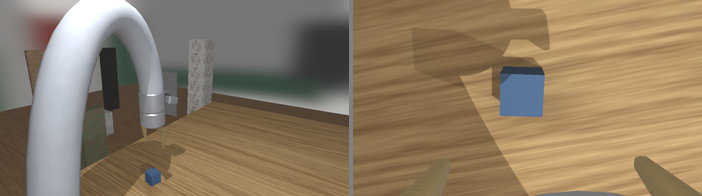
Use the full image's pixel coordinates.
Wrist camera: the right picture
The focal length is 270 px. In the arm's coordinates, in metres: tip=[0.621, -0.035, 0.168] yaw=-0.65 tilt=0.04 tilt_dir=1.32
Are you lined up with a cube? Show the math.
Cube: pixel (521, 91)
Going straight down, the gripper lands at: (534, 97)
Gap right in the image ≈ -0.011 m
Gap up in the image ≈ 0.004 m
Image right, in the arm's axes = (cos(yaw), sin(yaw)) = (cos(-0.65), sin(-0.65)) = (0.796, -0.605)
Image up, in the arm's axes = (-sin(yaw), cos(yaw)) = (0.605, 0.796)
Move = gap right * image right + gap up * image up = -0.011 * (0.796, -0.605) + 0.004 * (0.605, 0.796) = (-0.006, 0.010) m
New position = tip + move = (0.621, -0.035) + (-0.006, 0.010) = (0.615, -0.025) m
Length of the move = sqrt((-0.006)^2 + 0.010^2) = 0.012 m
Lined up (within 0.02 m)? 0.012 < 0.02, so yes
